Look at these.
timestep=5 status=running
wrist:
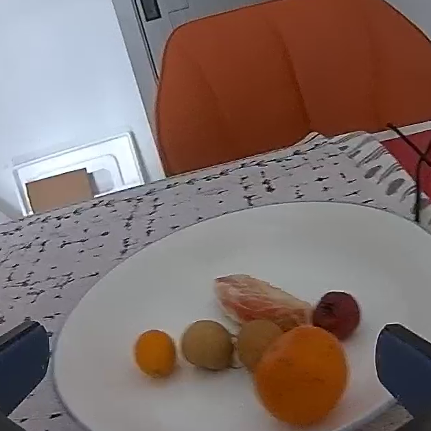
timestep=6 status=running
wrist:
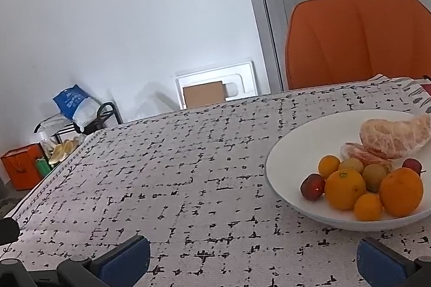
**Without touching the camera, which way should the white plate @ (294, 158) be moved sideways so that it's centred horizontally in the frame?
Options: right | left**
left

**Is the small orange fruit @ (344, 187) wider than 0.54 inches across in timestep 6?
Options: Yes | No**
Yes

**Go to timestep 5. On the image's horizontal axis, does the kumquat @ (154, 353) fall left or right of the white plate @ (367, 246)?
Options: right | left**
left

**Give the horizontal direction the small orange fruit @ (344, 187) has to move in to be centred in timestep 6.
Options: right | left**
left

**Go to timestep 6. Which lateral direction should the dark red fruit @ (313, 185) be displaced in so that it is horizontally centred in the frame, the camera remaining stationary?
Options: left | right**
left

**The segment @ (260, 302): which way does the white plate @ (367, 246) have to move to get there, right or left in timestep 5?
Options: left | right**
left

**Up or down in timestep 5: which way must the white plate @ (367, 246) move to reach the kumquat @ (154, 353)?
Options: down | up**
down

